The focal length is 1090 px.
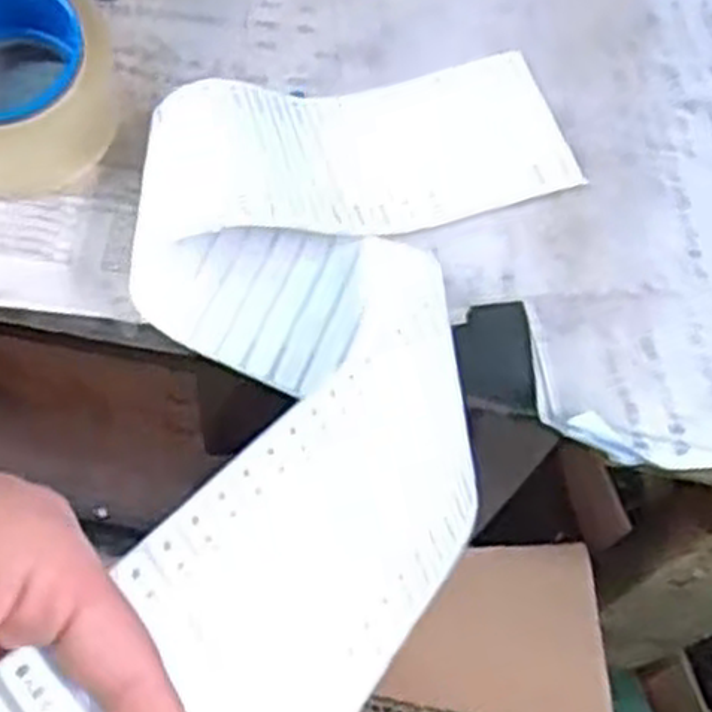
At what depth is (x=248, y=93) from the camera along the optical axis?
20.03 inches

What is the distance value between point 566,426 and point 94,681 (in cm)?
27.3

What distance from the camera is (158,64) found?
543mm

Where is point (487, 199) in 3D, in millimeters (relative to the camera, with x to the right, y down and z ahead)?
(61, -75, 524)

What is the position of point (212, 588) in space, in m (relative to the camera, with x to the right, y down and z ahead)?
(-0.041, 0.064, 0.310)

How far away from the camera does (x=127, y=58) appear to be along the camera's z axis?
0.540m

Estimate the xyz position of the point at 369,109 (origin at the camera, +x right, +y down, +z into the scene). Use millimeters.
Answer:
(6, -122, 537)

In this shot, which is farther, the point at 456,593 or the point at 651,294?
the point at 456,593

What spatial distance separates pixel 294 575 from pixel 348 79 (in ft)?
0.990

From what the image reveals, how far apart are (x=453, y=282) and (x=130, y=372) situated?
15.3cm

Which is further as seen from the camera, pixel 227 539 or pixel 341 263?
pixel 341 263

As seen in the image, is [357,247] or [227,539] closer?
[227,539]

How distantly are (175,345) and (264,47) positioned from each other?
17.3 cm

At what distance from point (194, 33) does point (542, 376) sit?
245 millimetres

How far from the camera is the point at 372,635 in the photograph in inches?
13.87

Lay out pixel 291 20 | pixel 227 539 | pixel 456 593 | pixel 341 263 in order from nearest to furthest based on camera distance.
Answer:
1. pixel 227 539
2. pixel 341 263
3. pixel 291 20
4. pixel 456 593

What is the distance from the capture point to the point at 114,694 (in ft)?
0.862

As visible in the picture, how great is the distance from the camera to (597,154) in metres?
0.540

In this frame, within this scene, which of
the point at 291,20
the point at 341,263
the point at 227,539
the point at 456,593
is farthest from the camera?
the point at 456,593

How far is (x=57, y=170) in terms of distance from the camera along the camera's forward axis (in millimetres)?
510

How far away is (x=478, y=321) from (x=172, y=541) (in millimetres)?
239

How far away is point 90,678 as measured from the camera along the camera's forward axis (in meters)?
0.262

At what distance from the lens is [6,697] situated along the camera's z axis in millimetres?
264
